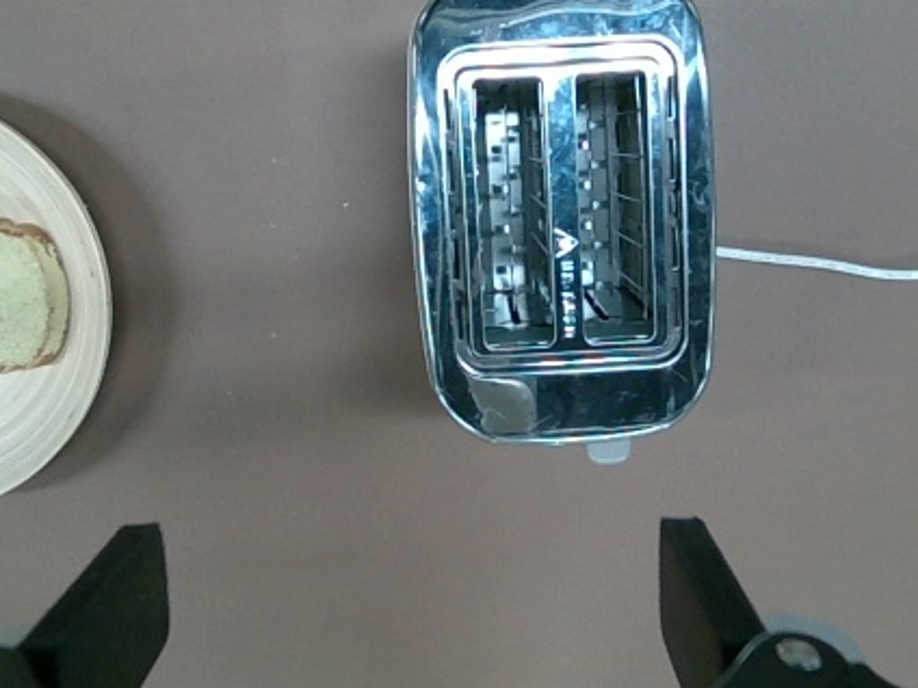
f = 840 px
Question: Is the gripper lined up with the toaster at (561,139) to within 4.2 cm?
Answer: no

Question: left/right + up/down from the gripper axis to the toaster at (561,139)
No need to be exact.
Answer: 6 cm to the right / 7 cm up

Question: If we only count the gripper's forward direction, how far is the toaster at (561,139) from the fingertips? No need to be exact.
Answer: 27 cm

